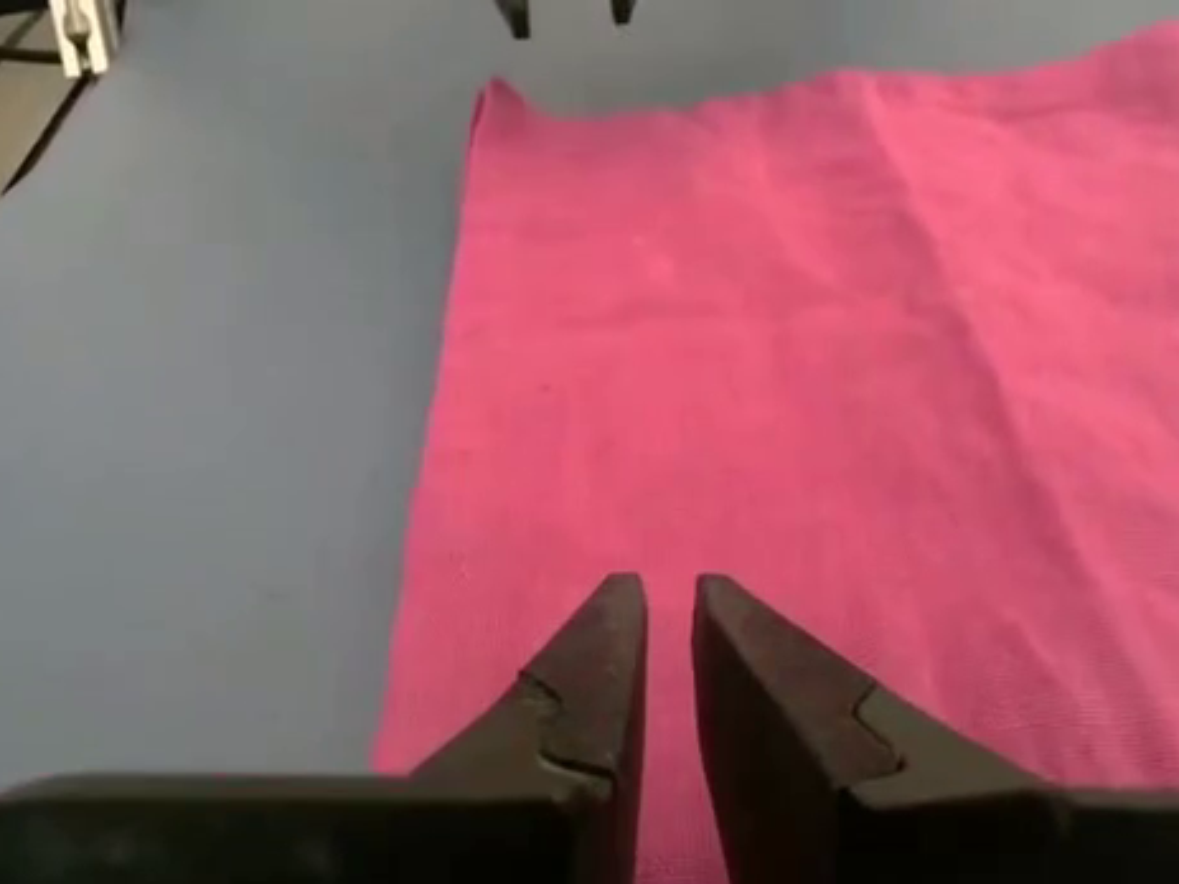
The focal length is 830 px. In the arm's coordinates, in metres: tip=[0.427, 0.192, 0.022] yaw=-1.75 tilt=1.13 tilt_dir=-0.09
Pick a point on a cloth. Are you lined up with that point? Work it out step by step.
Cloth: at (928, 344)
Spot straight below the gripper: (697, 703)
Gap right in the image ≈ 0.055 m
Gap up in the image ≈ 0.078 m
Image right, in the arm's axes = (cos(yaw), sin(yaw)) = (cos(-1.75), sin(-1.75)) = (-0.178, -0.984)
Image up, in the arm's axes = (-sin(yaw), cos(yaw)) = (0.984, -0.178)
Move = gap right × image right + gap up × image up = 0.055 × (-0.178, -0.984) + 0.078 × (0.984, -0.178) = (0.067, -0.068) m
Target = tip + move = (0.427, 0.192) + (0.067, -0.068) = (0.494, 0.124) m
Distance to move = √(0.067² + (-0.068)²) = 0.095 m
Lined up (within 0.02 m)? 0.095 ≥ 0.02, so no
